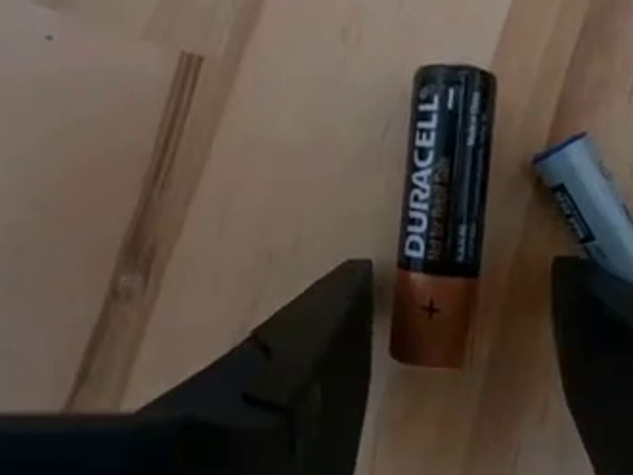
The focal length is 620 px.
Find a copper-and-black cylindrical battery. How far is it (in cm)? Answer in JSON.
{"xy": [454, 87], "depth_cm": 9.6}
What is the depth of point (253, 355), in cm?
6.9
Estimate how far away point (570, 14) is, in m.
0.107
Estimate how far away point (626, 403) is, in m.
0.077
